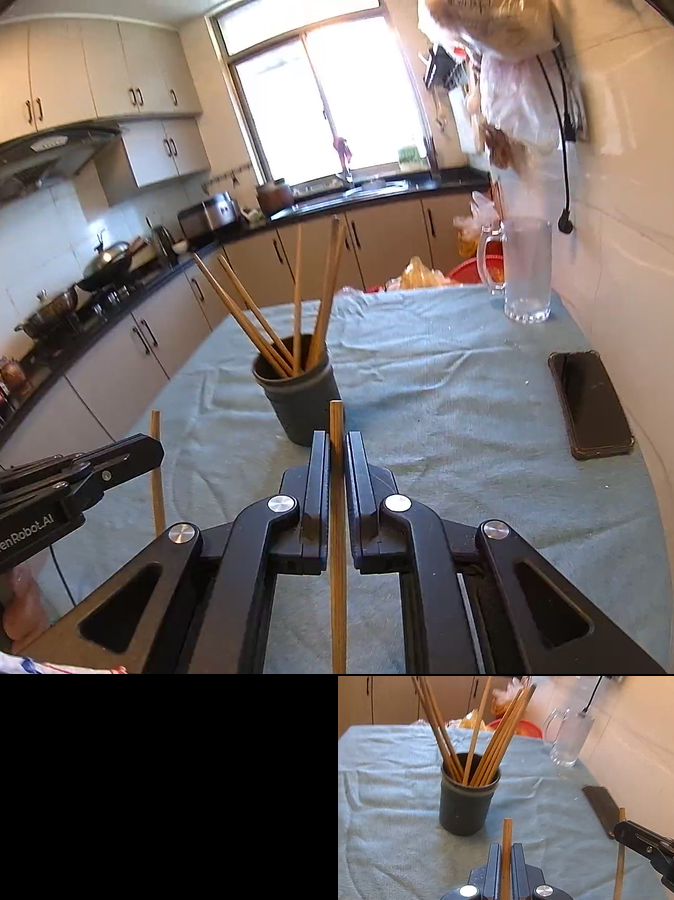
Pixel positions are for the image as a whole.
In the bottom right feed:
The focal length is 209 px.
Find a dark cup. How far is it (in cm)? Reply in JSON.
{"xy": [467, 806], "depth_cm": 27.1}
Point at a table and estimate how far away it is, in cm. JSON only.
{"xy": [372, 841], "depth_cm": 25.4}
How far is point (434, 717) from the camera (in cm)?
22.8
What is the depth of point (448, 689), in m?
1.27
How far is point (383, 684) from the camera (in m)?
1.11
